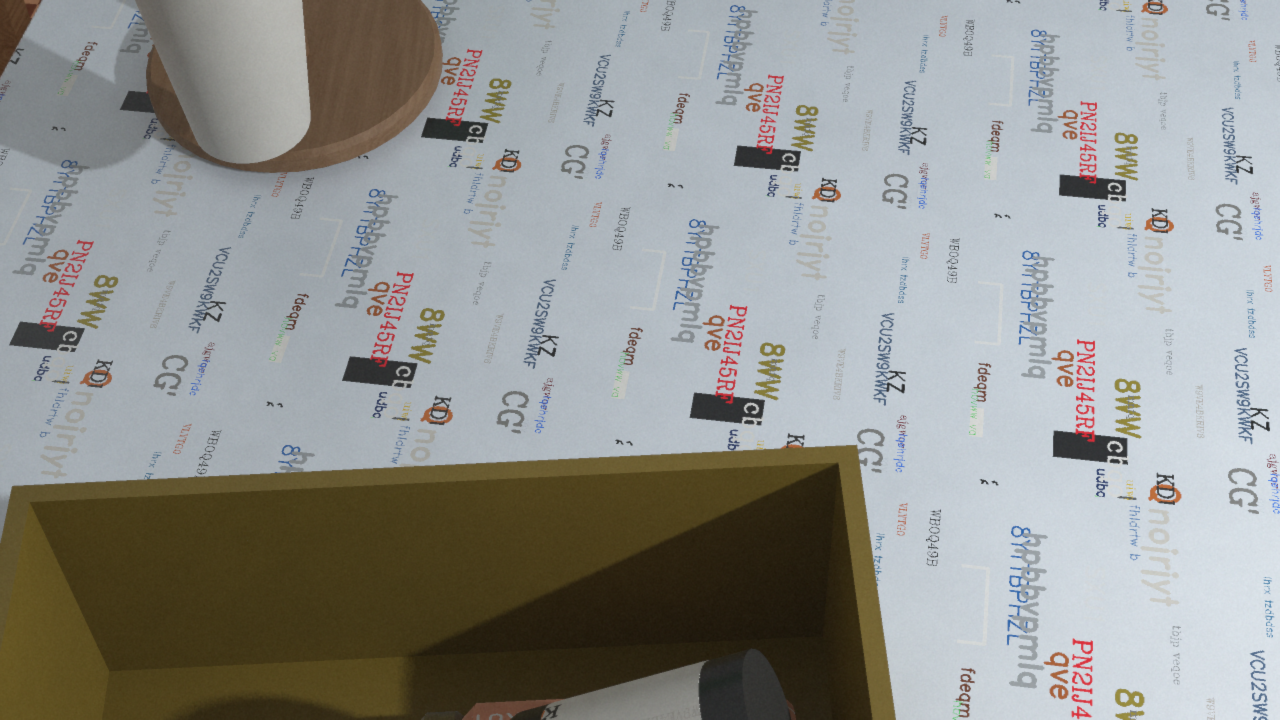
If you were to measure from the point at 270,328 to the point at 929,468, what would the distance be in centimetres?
30.6

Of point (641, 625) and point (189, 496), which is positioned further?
point (641, 625)

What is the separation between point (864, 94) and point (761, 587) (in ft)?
1.08

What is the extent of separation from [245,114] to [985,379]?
347 millimetres

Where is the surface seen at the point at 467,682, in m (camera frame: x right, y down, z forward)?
(-0.068, 0.127, 0.759)

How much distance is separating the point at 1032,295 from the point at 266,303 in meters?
0.35

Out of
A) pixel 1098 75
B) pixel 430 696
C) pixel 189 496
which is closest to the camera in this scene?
pixel 189 496

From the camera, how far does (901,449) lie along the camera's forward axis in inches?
32.64

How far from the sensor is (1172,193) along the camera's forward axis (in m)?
0.92

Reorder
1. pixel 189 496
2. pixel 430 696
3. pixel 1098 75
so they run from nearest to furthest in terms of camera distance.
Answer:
pixel 189 496
pixel 430 696
pixel 1098 75

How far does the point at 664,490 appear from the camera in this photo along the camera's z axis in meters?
0.69

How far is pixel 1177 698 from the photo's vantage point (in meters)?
0.75

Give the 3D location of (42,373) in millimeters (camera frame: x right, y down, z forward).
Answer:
(-270, 6, 869)

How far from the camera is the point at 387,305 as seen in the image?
0.89m

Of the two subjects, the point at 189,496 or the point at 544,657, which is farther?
the point at 544,657

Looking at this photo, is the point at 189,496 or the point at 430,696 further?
the point at 430,696

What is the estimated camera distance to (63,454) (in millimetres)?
839

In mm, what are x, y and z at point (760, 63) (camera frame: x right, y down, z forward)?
(62, -153, 988)

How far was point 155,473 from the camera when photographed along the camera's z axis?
0.83 meters

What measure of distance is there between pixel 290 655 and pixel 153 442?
0.447 feet

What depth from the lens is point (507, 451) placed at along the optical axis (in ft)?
2.74

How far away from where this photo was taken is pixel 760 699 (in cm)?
61.1

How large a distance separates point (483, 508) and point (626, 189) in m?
0.28
